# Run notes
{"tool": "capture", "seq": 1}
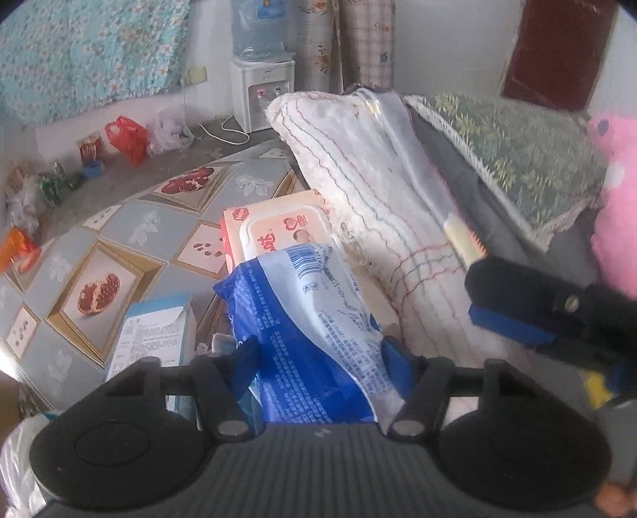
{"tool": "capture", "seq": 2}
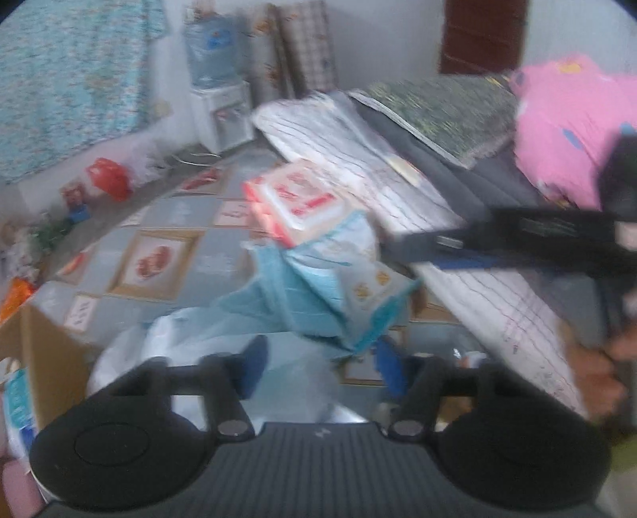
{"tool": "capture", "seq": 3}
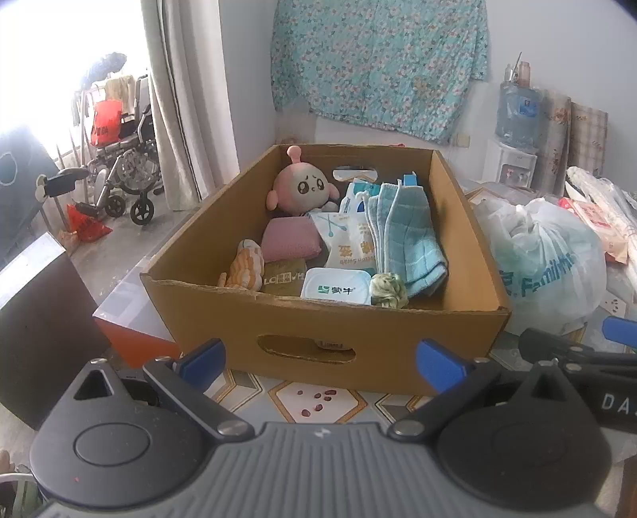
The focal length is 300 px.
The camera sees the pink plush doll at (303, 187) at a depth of 18 inches.
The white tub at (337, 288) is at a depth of 11 inches.
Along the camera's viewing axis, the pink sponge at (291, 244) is 16 inches out.
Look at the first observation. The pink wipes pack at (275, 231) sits 10 inches from the camera.
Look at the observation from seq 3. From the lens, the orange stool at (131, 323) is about 16 inches away.
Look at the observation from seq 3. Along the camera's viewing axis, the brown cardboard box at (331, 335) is 8 inches out.
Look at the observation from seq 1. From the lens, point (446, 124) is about 15 inches away.
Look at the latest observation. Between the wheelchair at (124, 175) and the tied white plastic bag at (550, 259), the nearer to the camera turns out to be the tied white plastic bag.
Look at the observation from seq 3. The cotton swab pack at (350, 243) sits 14 inches from the camera.
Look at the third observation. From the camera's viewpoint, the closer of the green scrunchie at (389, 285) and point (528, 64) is the green scrunchie at (389, 285).
